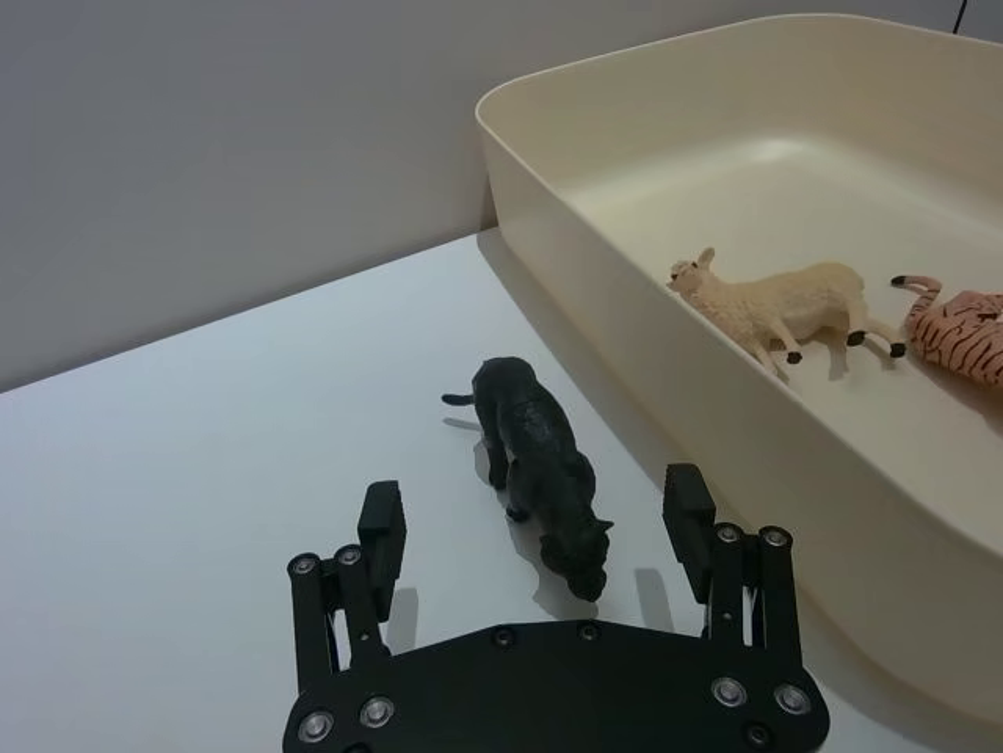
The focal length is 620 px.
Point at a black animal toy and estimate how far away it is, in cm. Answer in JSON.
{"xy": [538, 452], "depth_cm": 18.7}
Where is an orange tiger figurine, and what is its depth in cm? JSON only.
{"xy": [959, 323], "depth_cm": 23.7}
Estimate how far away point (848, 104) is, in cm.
37.4
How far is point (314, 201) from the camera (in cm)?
33.0
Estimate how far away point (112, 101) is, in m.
0.265
